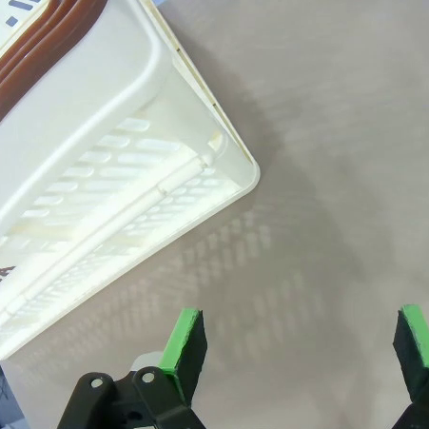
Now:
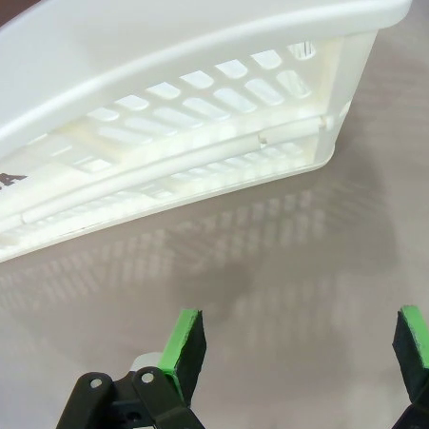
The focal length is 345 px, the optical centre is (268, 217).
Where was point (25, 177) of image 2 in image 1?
[14, 267]
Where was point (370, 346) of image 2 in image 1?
[344, 333]
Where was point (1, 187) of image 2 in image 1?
[1, 279]
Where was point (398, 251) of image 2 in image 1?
[344, 240]
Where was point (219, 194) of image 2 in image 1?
[178, 236]
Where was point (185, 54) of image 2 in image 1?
[44, 172]
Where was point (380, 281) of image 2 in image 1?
[336, 271]
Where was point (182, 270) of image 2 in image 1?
[167, 307]
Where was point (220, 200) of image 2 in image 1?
[181, 241]
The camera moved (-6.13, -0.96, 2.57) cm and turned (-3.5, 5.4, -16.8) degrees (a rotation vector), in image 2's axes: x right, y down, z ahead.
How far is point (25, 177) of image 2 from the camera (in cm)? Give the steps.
Same point in image 1: (14, 267)
Lens distortion: too large to triangulate
Depth by eye ≈ 12.1 cm
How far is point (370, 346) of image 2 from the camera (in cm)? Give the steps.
Same point in image 1: (344, 333)
Lens distortion: too large to triangulate
Depth by eye ≈ 21.8 cm
